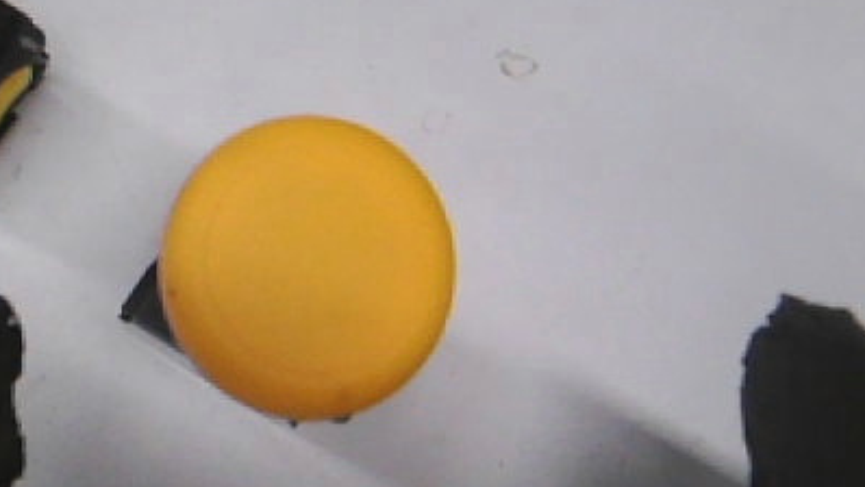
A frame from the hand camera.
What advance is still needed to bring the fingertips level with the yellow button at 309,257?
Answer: Approximately 2.5 cm
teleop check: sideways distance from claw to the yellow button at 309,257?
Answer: Left 1.0 cm
